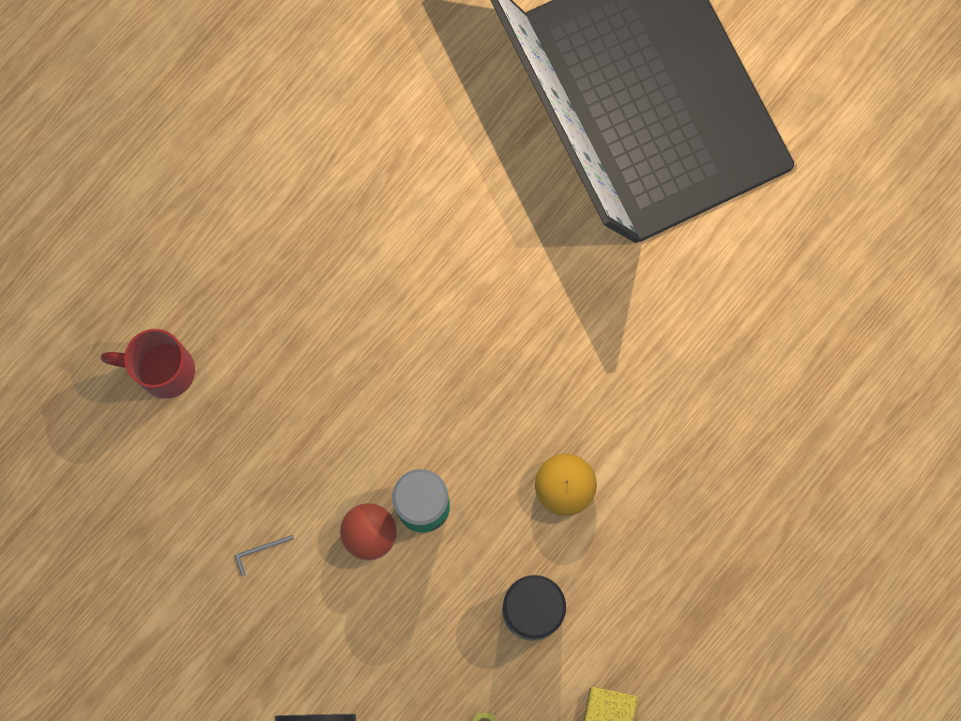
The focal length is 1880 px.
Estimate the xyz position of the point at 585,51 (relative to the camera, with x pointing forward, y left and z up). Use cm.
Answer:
(241.3, -13.4, 39.7)

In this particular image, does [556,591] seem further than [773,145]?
No

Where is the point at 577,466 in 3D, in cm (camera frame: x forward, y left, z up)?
(227.1, -11.7, -12.8)

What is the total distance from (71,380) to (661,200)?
30.54 inches

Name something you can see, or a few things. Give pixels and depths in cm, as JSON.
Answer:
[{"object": "can", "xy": [533, 607], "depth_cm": 219.6}, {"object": "hex key", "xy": [258, 549], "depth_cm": 231.3}]

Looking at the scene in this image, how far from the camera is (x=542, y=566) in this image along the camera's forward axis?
7.591 ft

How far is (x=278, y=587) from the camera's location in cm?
231.0

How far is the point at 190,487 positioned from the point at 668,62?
2.664 ft

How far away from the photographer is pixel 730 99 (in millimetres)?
2403

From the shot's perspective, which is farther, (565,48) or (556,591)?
(565,48)

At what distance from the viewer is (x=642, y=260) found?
2.379m

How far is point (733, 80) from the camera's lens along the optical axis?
2407mm

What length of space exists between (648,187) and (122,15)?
717 mm

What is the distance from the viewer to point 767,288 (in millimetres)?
2373

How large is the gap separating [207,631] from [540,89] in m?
0.771

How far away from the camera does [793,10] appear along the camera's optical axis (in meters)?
2.435

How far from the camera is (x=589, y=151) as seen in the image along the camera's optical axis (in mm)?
2326

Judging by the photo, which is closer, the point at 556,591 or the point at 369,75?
the point at 556,591
